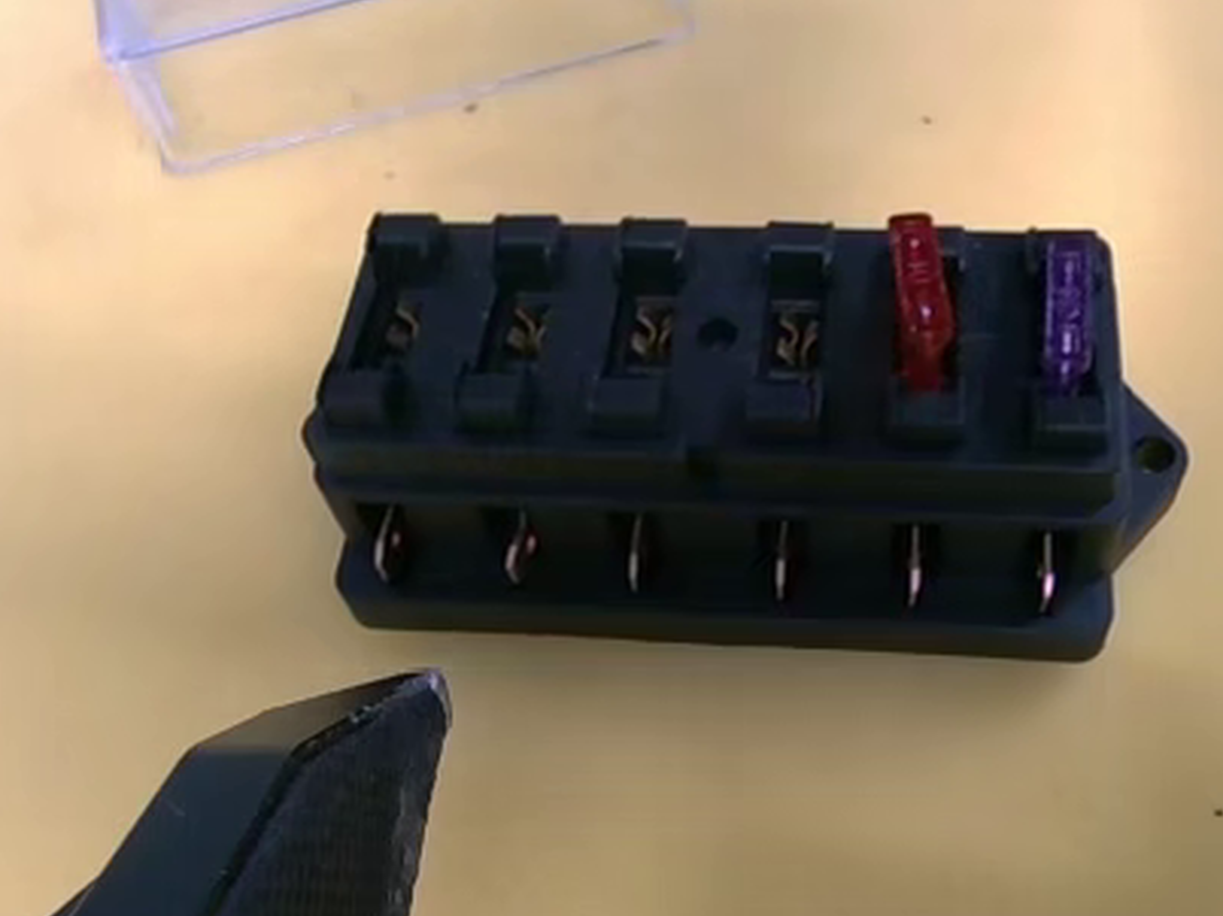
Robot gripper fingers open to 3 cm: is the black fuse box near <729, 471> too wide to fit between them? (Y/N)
Y

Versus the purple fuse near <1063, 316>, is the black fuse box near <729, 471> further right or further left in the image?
left

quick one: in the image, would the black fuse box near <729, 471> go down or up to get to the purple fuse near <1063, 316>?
up

